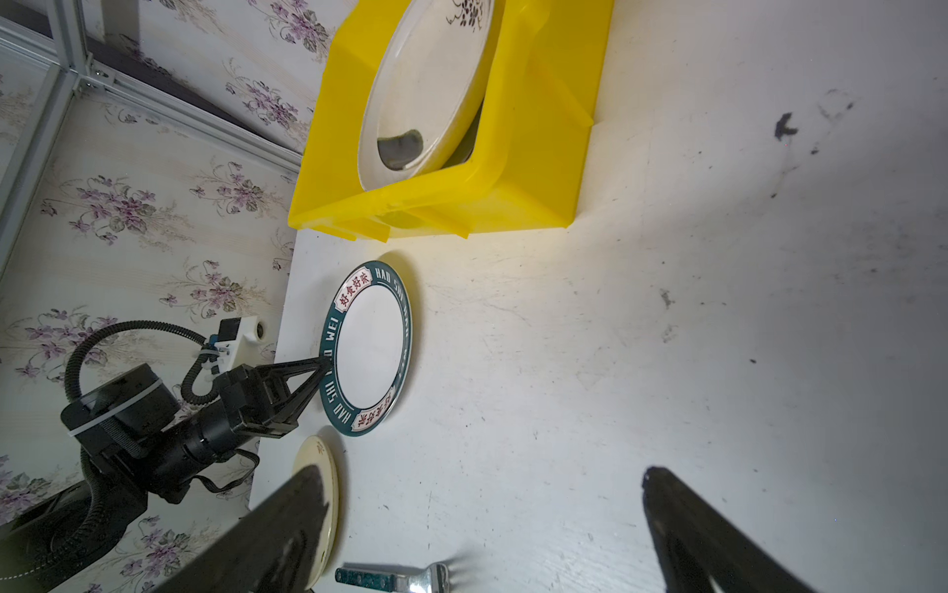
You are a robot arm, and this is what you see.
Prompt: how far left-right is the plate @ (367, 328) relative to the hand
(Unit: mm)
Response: Left: 136 mm.

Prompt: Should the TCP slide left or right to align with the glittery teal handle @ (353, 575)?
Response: Left.

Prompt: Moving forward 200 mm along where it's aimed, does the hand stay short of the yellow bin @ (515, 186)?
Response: No.

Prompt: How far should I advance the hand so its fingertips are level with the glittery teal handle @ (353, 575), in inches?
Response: 4.4 in.

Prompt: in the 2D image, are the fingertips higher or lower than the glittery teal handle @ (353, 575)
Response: Higher.

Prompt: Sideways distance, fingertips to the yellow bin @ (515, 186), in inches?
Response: Right: 0.8 in.

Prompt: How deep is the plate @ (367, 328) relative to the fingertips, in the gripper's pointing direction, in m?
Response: 0.288 m.

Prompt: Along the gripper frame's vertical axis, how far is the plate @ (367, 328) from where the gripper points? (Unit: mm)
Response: Down: 132 mm.

